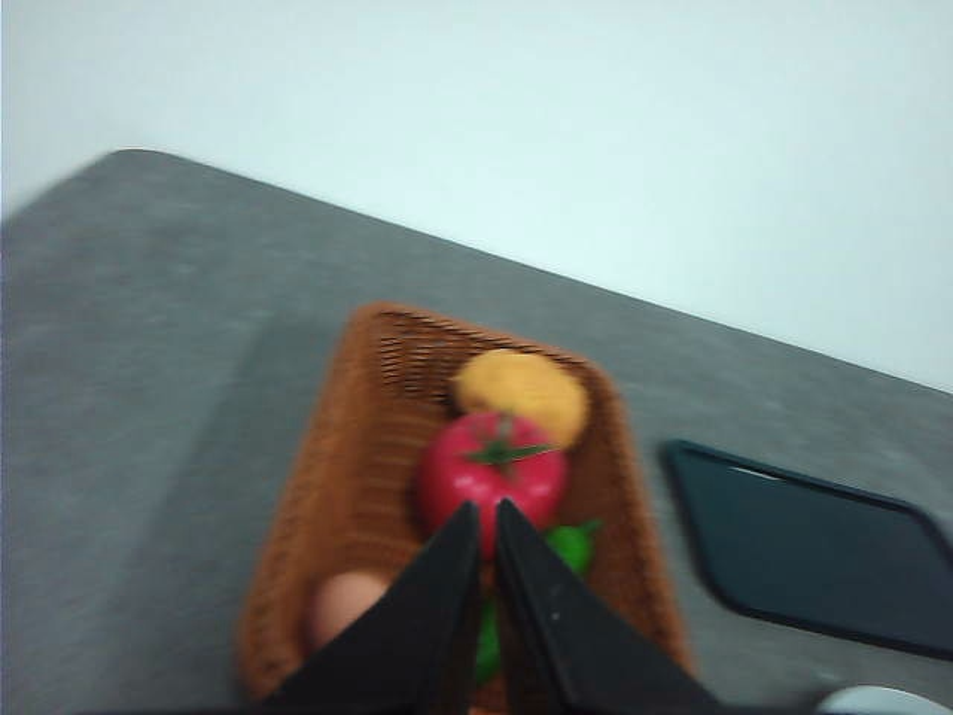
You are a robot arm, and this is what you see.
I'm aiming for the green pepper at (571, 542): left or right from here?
Right.
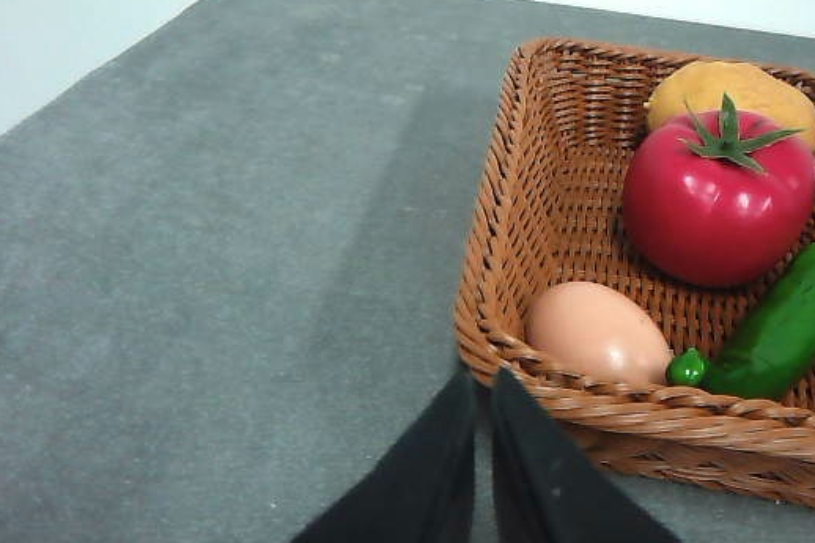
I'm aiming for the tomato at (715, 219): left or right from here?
Right.
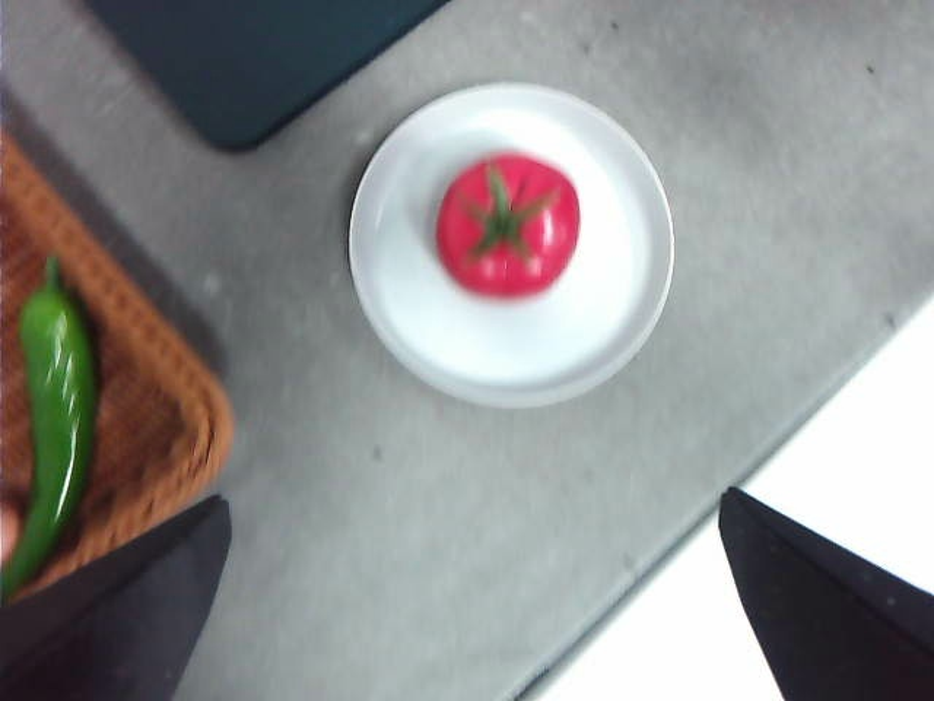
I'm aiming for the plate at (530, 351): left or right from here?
Right.
